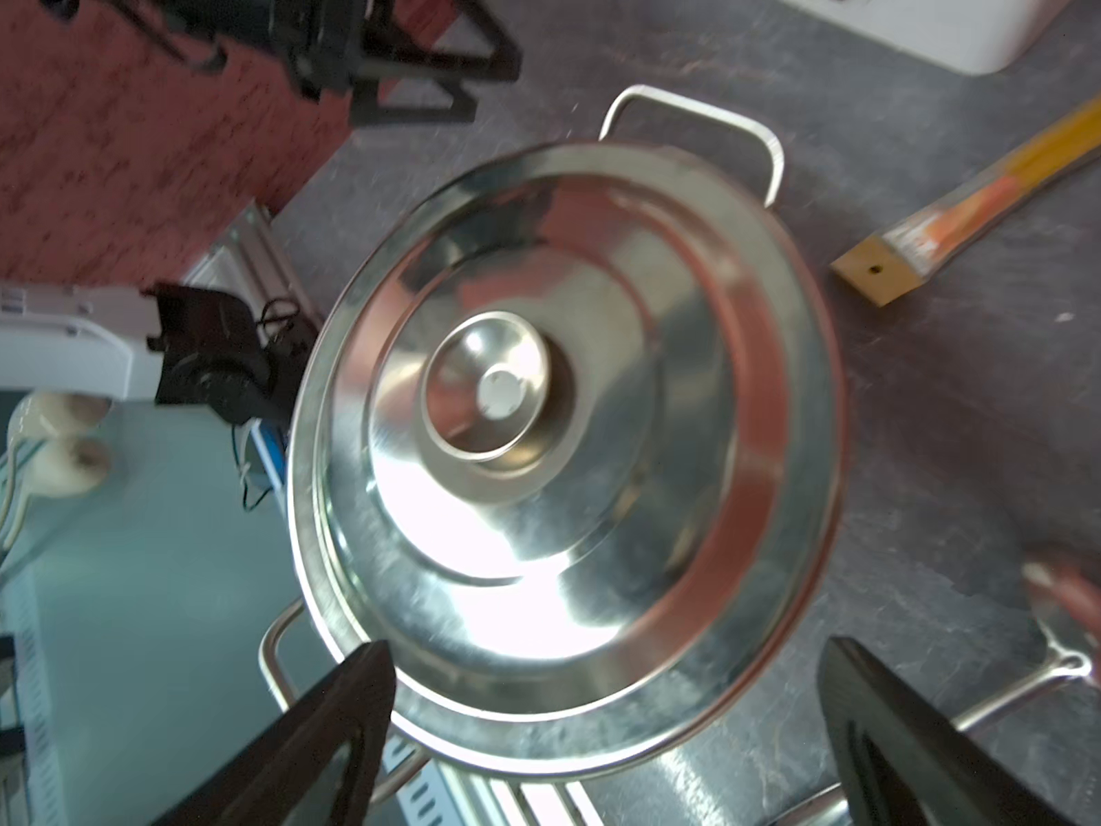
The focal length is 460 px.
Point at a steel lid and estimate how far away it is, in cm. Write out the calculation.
Position in the image: (568, 431)
Edge pixels: (566, 144), (566, 776)
Size in pixels = 776 - 144 = 632 px
True size ~ 25.5 cm
Depth = focal length * true size / size in pixels = 460 * 25.5 / 632 = 18.6 cm
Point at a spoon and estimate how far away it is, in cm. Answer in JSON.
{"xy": [1100, 634], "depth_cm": 23.6}
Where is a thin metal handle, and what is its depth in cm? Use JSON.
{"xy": [417, 758], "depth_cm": 19.0}
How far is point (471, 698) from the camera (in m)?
0.182
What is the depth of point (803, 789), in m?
0.277
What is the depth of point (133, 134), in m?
0.489
